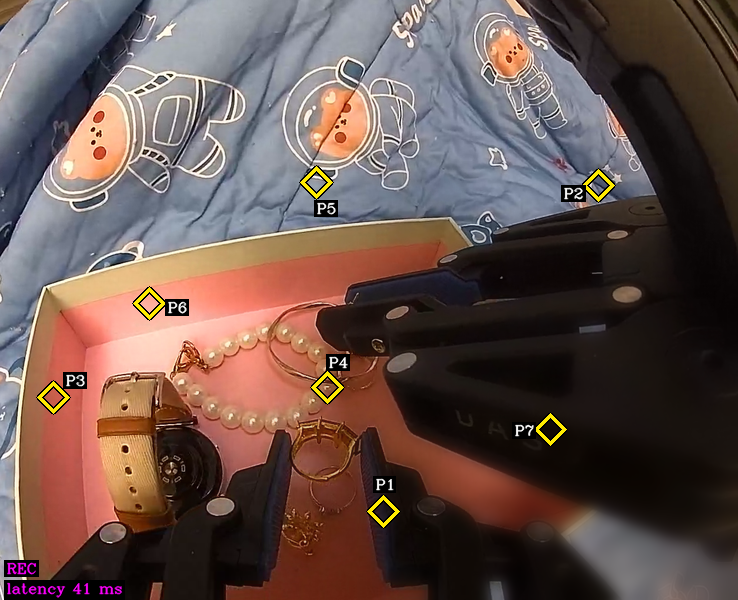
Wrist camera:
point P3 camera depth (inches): 3.9
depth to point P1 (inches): 2.9
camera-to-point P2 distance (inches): 14.4
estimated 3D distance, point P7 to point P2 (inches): 17.5
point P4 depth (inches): 6.1
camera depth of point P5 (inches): 8.6
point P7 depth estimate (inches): 1.8
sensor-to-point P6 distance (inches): 5.7
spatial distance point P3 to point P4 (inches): 4.8
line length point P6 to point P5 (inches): 4.9
